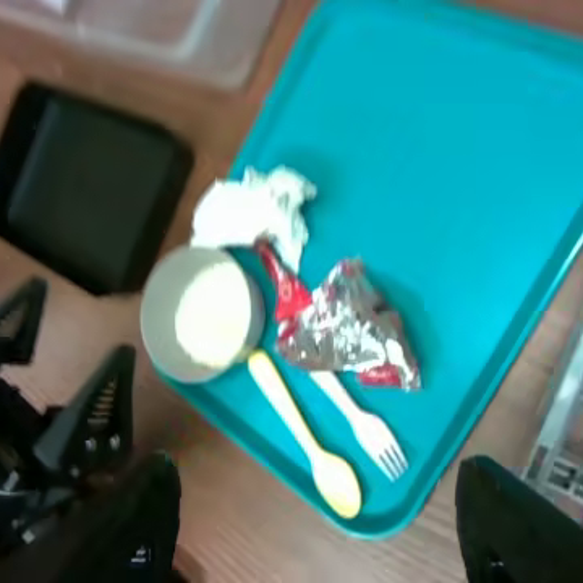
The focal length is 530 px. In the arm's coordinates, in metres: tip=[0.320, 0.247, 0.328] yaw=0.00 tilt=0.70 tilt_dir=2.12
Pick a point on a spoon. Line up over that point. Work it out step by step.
Spoon: pixel (306, 438)
Spot straight below the gripper: (493, 398)
Offset right in the image ≈ -0.152 m
Offset up in the image ≈ -0.037 m
Image right, in the arm's axes = (cos(yaw), sin(yaw)) = (cos(0.00), sin(0.00)) = (1.000, 0.000)
Image up, in the arm's axes = (-sin(yaw), cos(yaw)) = (0.000, 1.000)
Move = offset right * image right + offset up * image up = -0.152 * (1.000, 0.000) + (-0.037) * (0.000, 1.000) = (-0.152, -0.037) m
Target = tip + move = (0.320, 0.247) + (-0.152, -0.037) = (0.168, 0.210) m
Length of the move = sqrt((-0.152)^2 + (-0.037)^2) = 0.156 m
Lined up before moving (within 0.02 m)? 0.156 >= 0.02, so no
